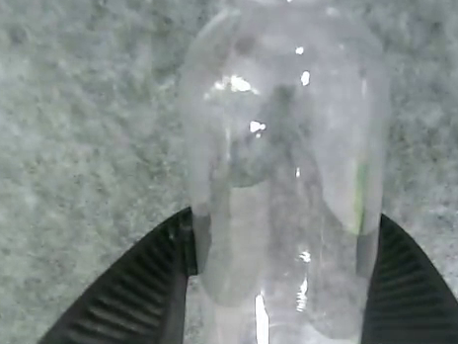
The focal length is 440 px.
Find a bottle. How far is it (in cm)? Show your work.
Pixel: (285, 97)
Edge pixels: (188, 149), (384, 149)
Size in pixels = 384 - 188 = 196 px
Actual size ≈ 5.2 cm
Distance from the camera = focal length * actual size / size in pixels = 440 * 5.2 / 196 = 11.7 cm
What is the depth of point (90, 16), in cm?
10.7
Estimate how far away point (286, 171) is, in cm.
11.6
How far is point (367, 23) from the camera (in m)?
0.11
